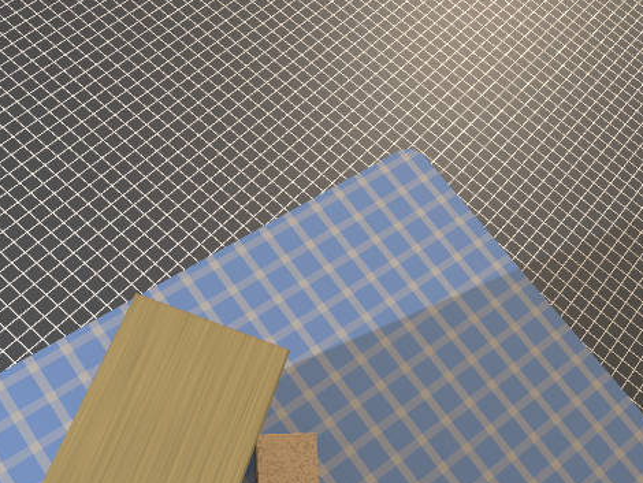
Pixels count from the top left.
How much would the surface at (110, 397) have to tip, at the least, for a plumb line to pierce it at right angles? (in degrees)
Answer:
0 degrees.
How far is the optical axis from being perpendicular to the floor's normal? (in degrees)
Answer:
61 degrees.
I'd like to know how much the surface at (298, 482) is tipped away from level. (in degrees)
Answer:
0 degrees.
